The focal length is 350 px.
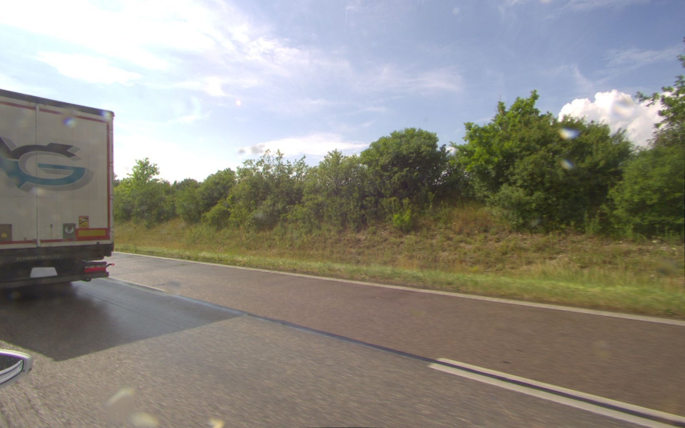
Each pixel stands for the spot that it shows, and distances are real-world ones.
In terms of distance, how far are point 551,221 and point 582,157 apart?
273 cm

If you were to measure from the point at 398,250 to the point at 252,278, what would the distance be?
7.75 metres

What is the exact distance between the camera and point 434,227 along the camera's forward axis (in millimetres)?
16011

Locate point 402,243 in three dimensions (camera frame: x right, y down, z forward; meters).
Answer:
(2.73, 1.00, 15.96)

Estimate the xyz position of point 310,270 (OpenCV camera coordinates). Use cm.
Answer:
(-98, 146, 1055)

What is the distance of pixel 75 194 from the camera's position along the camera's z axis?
23.1 ft

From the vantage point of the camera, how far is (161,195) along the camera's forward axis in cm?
3589

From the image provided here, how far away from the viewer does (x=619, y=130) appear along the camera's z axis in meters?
14.1

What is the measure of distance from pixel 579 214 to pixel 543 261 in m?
2.43

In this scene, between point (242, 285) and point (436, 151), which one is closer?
point (242, 285)

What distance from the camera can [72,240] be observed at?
6955mm

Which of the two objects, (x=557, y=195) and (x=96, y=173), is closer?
(x=96, y=173)

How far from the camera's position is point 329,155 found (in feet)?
68.3

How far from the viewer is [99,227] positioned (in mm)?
7349

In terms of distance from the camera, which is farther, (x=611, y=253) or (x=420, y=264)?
(x=420, y=264)

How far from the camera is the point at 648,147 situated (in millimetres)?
11971

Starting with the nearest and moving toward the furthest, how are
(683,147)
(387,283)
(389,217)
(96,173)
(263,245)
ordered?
(96,173)
(387,283)
(683,147)
(389,217)
(263,245)

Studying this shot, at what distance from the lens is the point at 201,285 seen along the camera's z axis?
825 centimetres

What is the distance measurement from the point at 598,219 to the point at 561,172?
199 centimetres

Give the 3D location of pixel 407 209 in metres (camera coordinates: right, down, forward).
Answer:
(3.13, -0.50, 17.07)

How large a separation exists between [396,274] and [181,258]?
36.6ft

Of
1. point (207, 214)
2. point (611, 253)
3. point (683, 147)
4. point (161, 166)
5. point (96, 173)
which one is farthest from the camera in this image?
point (161, 166)

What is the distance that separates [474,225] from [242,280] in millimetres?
10151
